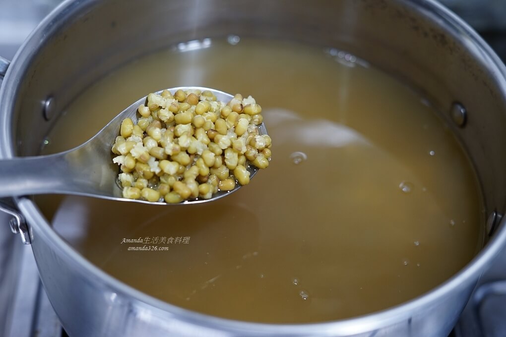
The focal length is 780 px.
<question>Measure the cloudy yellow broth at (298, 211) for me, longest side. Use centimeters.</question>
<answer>Somewhere around 20.0 cm.</answer>
